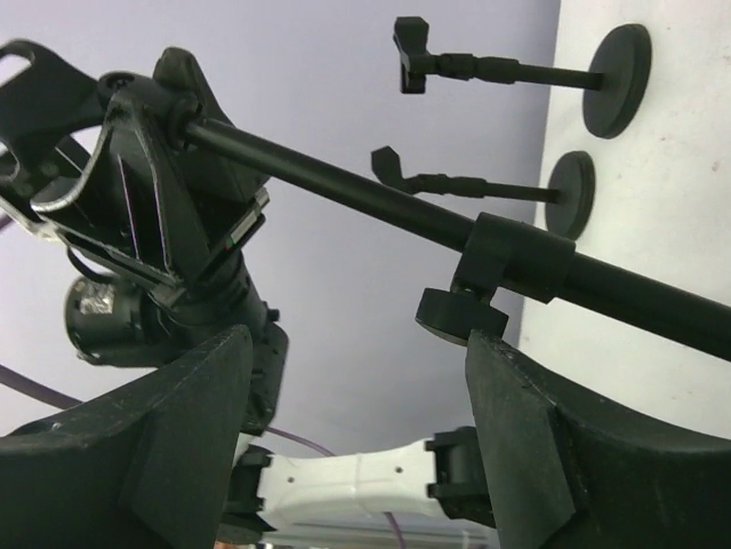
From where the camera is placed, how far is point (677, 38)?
41.4cm

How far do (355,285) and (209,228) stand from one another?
1.794 feet

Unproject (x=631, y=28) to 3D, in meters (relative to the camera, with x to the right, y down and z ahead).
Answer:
(0.256, -0.237, 0.471)

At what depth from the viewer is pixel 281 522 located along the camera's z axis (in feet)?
1.766

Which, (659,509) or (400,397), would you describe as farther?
(400,397)

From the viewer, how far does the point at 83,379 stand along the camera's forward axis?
2.665ft

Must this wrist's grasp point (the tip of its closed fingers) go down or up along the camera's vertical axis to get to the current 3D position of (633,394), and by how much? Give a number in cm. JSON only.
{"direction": "down", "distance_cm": 8.8}

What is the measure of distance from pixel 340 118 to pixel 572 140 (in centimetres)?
33.5

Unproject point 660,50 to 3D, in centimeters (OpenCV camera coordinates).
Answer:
(26.5, -20.0, 43.8)

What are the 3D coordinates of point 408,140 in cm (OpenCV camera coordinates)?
(6.6, -20.5, 75.9)

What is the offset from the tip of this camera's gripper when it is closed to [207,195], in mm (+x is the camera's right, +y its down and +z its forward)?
(-77, -58, 99)

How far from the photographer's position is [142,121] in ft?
0.580

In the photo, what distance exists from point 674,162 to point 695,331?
0.324 metres

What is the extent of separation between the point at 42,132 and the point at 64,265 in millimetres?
711

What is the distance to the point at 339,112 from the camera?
29.60 inches

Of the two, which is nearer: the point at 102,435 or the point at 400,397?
the point at 102,435

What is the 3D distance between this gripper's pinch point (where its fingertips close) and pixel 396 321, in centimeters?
64.5

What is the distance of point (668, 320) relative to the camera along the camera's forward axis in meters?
0.145

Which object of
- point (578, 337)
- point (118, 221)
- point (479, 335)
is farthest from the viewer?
point (578, 337)

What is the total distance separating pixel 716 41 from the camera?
1.203ft

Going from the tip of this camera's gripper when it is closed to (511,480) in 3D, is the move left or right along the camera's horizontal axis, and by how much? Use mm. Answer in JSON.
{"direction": "right", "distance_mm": 32}

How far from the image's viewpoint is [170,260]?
215mm

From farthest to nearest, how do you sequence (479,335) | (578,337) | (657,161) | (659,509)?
(578,337) → (657,161) → (479,335) → (659,509)

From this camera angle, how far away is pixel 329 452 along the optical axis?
2.646 feet

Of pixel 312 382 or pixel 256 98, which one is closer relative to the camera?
pixel 256 98

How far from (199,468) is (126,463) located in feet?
0.107
